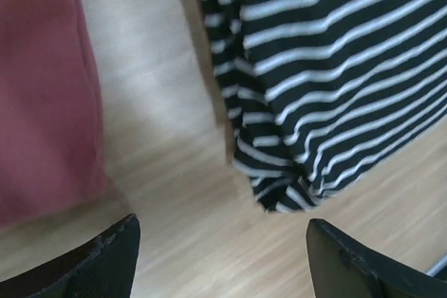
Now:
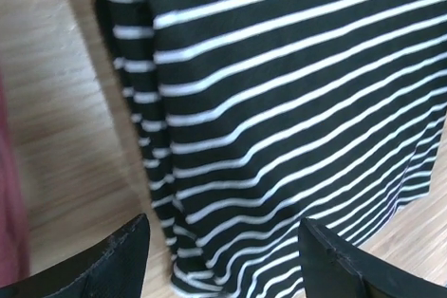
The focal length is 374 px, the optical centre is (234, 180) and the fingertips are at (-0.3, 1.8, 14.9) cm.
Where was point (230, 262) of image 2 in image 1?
[298, 123]
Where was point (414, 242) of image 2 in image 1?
out of view
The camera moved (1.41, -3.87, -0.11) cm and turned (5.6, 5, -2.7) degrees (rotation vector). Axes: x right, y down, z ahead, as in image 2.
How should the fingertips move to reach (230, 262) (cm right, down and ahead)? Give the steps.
In image 1: (298, 123)
Lens distortion: small
With the camera's turn undone = (298, 123) rotated by (-5.6, -5, 2.7) degrees = (266, 163)
Disparity in y = 163 - 262 = -99 px
Pixels from centre = 163 - 180 = -17 px
Depth = (focal length × move down - pixels from centre × move ahead) / disparity = (374 × (-3.87) - (-17) × (-0.11)) / (-99) = (-1447.38 - 1.87) / (-99) = -1449.25 / (-99) = 14.6 cm
Right of the camera = (x - centre x) × depth / focal length = (230 - 234) × 14.6 / 374 = -0.2 cm
Down from the camera = (y - centre y) × depth / focal length = (262 - 180) × 14.6 / 374 = 3.2 cm
Offset = (right, down, depth) - fingertips = (-0.2, 3.2, 14.6) - (-0.3, 1.8, 14.9) = (0.1, 1.4, -0.3) cm
If I closed now, would that point be between the fingertips? yes
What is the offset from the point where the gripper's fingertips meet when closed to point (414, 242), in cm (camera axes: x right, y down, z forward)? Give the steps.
In image 1: out of view, so can't triangulate
Estimated depth ≈ 30.4 cm
Right of the camera ≈ 14.8 cm
Down from the camera ≈ 5.1 cm
Offset = (right, down, depth) - fingertips = (14.8, 5.1, 30.4) - (-0.3, 1.8, 14.9) = (15.1, 3.3, 15.5) cm
If I closed now, would that point be between the fingertips? no
